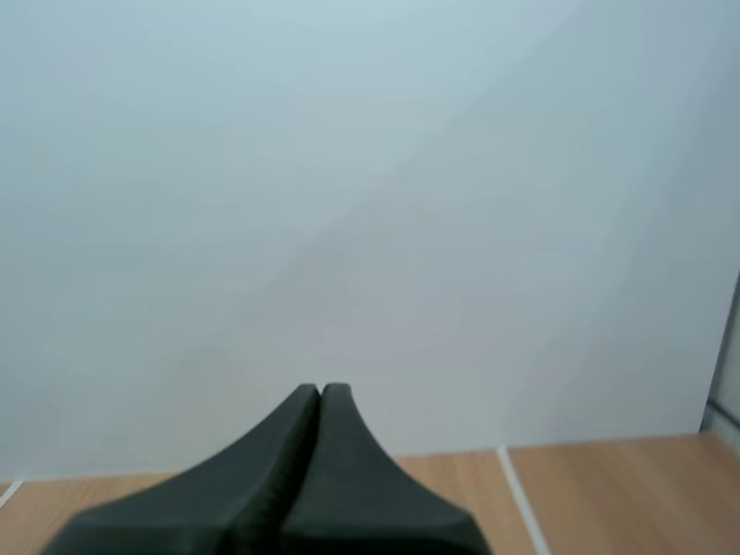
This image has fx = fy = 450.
Query: Depth estimate for the spot at (91, 322), please. No need to be exact.
Result: 465 millimetres.
Query: distance the spot at (268, 226) and the spot at (105, 283)
No need to be exact.
Result: 178 millimetres.
Query: How far away from the viewer does the spot at (268, 226) sit? No need to be exact.
Result: 443 millimetres.
